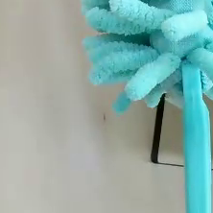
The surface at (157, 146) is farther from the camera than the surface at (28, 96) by 10.7 cm.
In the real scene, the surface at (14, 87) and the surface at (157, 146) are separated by 21.7 cm, point to point.
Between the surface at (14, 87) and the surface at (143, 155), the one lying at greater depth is the surface at (143, 155).
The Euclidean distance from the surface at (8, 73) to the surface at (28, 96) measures 3.3 cm.
